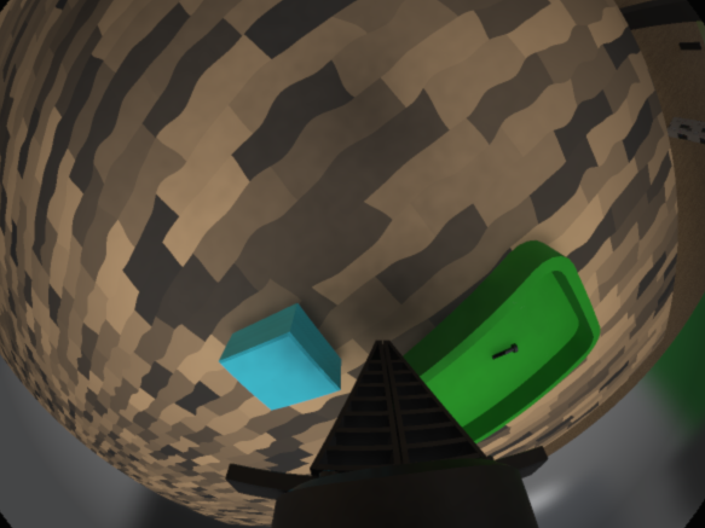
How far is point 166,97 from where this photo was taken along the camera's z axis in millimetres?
78

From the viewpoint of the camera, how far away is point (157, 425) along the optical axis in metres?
0.18

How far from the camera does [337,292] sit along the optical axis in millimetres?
119

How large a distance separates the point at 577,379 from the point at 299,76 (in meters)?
0.30

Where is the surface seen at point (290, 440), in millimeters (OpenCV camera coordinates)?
(-48, 140, 175)

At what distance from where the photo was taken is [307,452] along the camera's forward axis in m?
0.18

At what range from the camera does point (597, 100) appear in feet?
0.26

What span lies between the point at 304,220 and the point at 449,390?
134 millimetres

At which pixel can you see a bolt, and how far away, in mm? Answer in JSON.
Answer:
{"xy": [512, 348], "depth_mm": 131}

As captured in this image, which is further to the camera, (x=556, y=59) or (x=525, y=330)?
(x=525, y=330)

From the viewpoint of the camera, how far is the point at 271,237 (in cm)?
10.7

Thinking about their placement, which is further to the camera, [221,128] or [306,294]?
[306,294]

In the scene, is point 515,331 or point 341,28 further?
point 515,331

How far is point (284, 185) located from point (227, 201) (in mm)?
25

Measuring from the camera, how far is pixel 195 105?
8.2cm

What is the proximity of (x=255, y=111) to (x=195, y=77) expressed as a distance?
3.4 centimetres

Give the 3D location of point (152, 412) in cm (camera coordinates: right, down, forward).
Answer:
(-18.3, 13.8, 17.0)

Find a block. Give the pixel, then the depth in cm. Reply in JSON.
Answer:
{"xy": [283, 359], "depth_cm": 10.5}

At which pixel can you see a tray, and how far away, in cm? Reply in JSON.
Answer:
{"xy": [530, 326], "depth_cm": 13.0}

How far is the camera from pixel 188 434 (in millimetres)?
181
